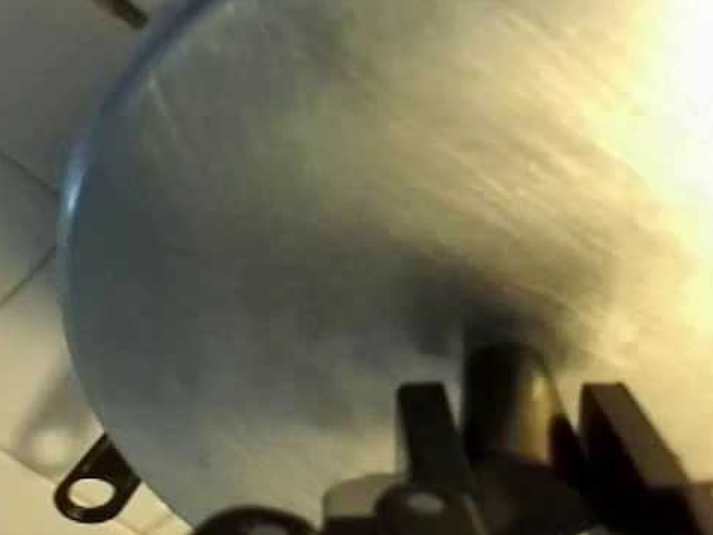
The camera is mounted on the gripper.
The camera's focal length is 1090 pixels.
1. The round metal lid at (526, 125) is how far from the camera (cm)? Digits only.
15.6
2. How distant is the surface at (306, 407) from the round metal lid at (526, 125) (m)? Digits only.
0.066
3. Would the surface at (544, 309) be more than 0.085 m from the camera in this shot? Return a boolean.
True
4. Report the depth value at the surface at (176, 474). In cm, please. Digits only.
20.6
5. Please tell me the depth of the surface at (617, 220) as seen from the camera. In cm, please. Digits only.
16.3
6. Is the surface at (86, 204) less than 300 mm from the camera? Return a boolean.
True
